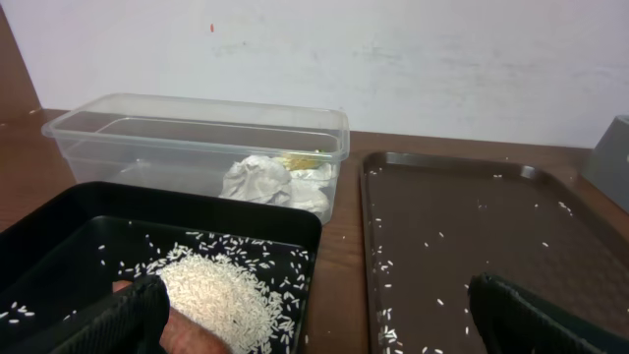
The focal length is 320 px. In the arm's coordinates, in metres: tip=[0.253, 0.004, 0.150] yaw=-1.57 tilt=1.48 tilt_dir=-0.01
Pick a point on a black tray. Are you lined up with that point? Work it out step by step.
Black tray: at (55, 278)
Where the gripper would land if lowered vertically: below the image
Error right in the image ≈ -0.220 m
Error up in the image ≈ 0.130 m
Image right, in the arm's axes = (cos(yaw), sin(yaw)) = (cos(-1.57), sin(-1.57)) = (0.001, -1.000)
Image up, in the arm's axes = (-sin(yaw), cos(yaw)) = (1.000, 0.001)
Move = error right × image right + error up × image up = -0.220 × (0.001, -1.000) + 0.130 × (1.000, 0.001) = (0.130, 0.220) m
Target = tip + move = (0.253, 0.004) + (0.130, 0.220) = (0.383, 0.224) m
Distance to move = √(0.130² + 0.220²) = 0.256 m
Lined up (within 0.02 m)? 0.256 ≥ 0.02, so no
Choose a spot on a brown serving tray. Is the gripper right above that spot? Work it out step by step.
Brown serving tray: at (523, 231)
Where the gripper would land if lowered vertically: below the image
Error right in the image ≈ 0.264 m
Error up in the image ≈ 0.229 m
Image right, in the arm's axes = (cos(yaw), sin(yaw)) = (cos(-1.57), sin(-1.57)) = (0.001, -1.000)
Image up, in the arm's axes = (-sin(yaw), cos(yaw)) = (1.000, 0.001)
Move = error right × image right + error up × image up = 0.264 × (0.001, -1.000) + 0.229 × (1.000, 0.001) = (0.229, -0.264) m
Target = tip + move = (0.253, 0.004) + (0.229, -0.264) = (0.482, -0.260) m
Distance to move = √(0.229² + (-0.264)²) = 0.349 m
Lined up (within 0.02 m)? 0.349 ≥ 0.02, so no
